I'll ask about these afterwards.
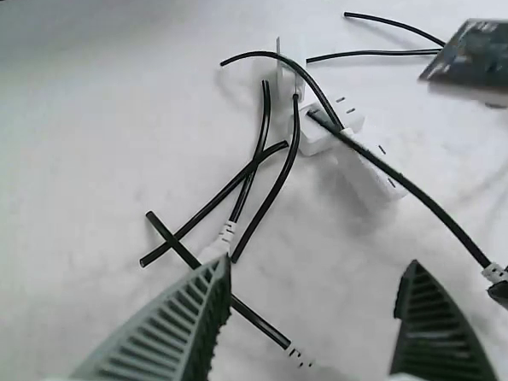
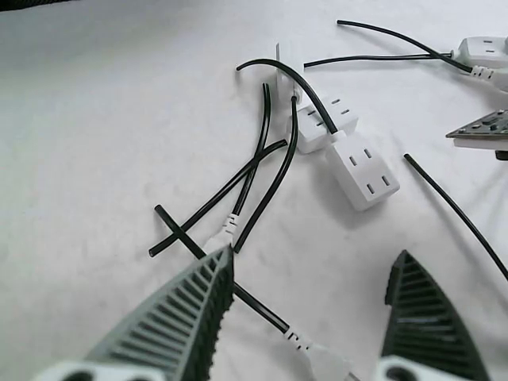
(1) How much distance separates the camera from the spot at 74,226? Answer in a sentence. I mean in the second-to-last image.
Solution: That's 9.6 inches.
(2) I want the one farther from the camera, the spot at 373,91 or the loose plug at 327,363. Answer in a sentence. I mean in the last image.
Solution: It would be the spot at 373,91.
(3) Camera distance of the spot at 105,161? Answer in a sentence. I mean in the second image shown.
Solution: It's 9.6 inches away.
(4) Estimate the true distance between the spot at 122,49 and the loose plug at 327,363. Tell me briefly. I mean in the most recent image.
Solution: Around 10.3 inches, point to point.
